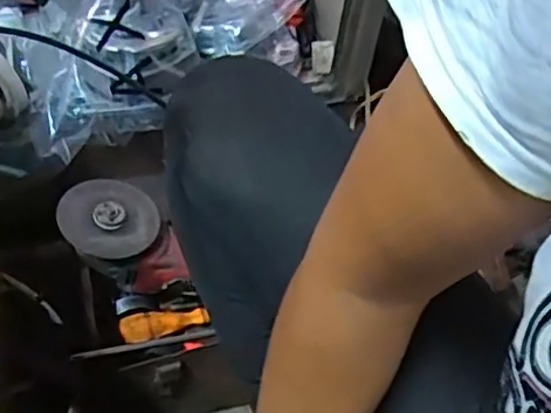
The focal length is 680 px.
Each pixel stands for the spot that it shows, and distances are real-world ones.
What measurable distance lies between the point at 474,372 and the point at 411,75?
0.727ft

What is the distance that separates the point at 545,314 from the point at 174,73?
596 millimetres

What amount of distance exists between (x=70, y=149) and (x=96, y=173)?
8.2 centimetres

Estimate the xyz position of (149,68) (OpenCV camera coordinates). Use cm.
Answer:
(-13.5, -14.7, 72.1)

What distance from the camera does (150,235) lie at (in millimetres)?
665

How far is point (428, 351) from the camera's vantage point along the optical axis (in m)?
0.463

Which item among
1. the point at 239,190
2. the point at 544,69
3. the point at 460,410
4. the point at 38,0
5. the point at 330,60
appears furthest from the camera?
the point at 330,60

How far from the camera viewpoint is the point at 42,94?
2.326 ft

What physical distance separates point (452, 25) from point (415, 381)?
0.289m

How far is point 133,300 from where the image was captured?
28.23 inches

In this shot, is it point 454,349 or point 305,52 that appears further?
point 305,52

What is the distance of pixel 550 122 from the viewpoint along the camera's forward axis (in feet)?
0.747

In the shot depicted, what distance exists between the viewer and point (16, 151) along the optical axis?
0.697 m

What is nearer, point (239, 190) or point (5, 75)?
point (239, 190)

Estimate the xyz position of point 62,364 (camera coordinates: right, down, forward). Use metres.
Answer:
(-0.221, 0.164, 0.690)

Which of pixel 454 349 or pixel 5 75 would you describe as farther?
pixel 5 75

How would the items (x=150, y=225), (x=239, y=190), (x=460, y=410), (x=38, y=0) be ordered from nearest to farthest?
(x=460, y=410) < (x=239, y=190) < (x=150, y=225) < (x=38, y=0)

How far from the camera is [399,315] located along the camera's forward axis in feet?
1.197

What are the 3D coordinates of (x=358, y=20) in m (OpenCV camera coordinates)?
(0.097, -0.220, 0.816)

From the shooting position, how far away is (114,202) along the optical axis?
67.3 cm

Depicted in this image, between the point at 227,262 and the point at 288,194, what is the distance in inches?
2.69

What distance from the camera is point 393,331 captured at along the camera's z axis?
375 mm

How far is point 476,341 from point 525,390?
0.238m
